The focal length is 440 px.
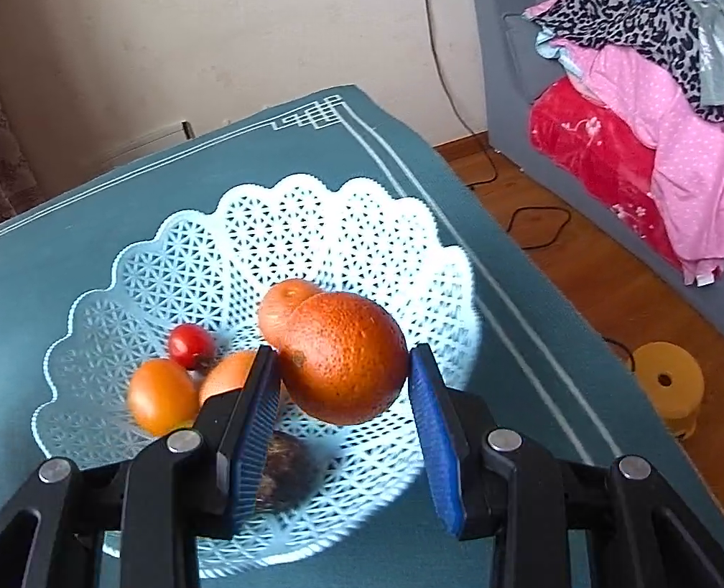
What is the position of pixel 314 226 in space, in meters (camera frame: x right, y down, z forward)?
(-0.027, -0.039, 0.253)

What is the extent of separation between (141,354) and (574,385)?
0.233 metres

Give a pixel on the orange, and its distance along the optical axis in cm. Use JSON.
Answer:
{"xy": [345, 357], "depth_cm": 11.2}

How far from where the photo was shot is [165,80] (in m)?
1.200

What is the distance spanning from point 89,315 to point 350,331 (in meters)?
0.185

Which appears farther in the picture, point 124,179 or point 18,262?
point 124,179

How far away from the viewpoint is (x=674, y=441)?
0.160 m

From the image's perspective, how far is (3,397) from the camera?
241 mm

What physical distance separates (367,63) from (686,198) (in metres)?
1.111

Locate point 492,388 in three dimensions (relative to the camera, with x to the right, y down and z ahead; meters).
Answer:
(0.063, 0.046, 0.203)

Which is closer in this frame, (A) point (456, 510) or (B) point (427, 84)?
(A) point (456, 510)

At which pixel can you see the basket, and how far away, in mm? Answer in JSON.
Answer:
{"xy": [277, 230], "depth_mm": 261}

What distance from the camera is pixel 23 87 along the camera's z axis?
100.8 cm

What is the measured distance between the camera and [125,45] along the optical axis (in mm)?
1077

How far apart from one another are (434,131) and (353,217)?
1546mm

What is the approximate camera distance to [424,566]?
0.492ft

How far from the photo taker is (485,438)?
82mm

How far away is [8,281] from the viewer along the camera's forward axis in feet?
1.129

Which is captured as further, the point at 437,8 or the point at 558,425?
the point at 437,8
